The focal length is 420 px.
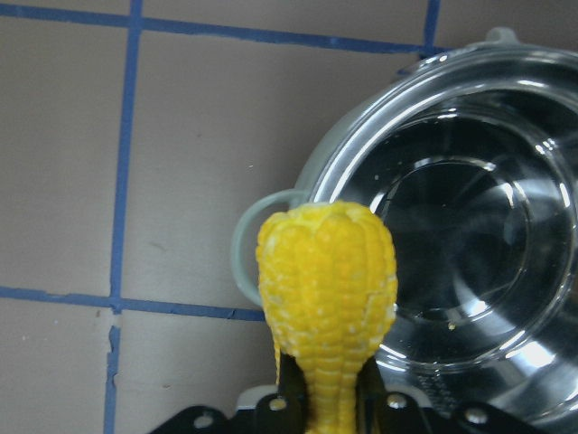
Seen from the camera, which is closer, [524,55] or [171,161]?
[524,55]

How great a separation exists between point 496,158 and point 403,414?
264mm

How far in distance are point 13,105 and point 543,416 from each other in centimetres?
47.1

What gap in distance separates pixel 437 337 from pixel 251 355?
0.162 metres

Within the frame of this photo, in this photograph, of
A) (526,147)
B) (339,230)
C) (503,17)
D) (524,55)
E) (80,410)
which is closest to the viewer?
(339,230)

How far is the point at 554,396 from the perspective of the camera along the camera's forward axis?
28.7cm

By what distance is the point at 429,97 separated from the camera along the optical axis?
22.8cm

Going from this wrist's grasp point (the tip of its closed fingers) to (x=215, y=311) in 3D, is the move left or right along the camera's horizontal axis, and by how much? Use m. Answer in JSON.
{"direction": "left", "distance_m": 0.081}

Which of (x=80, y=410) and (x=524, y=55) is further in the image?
(x=80, y=410)

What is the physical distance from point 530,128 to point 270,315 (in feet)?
0.817

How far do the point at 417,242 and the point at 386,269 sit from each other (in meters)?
0.211

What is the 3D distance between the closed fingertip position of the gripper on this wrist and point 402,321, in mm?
201

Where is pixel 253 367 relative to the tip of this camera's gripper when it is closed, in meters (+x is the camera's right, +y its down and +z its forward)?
(-0.048, 0.079, 0.219)

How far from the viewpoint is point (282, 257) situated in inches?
5.39

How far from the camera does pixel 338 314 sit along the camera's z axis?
0.133 metres

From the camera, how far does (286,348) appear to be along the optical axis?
0.139 m

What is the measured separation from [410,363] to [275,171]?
0.631 feet

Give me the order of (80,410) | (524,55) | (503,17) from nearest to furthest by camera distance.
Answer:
(524,55)
(503,17)
(80,410)

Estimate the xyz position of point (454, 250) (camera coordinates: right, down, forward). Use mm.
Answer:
(133, 28, 343)

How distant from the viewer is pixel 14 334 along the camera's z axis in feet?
1.230

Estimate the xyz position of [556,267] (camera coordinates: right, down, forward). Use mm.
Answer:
(208, 40, 328)

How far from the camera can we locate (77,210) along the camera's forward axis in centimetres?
36.4

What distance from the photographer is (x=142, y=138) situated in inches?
14.10

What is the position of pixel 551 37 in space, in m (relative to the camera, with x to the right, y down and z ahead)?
(0.218, -0.151, 0.351)

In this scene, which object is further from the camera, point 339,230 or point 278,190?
point 278,190

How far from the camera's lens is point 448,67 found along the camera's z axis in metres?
0.224

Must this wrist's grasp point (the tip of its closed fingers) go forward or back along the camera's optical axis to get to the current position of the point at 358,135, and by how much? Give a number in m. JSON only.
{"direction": "forward", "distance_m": 0.058}
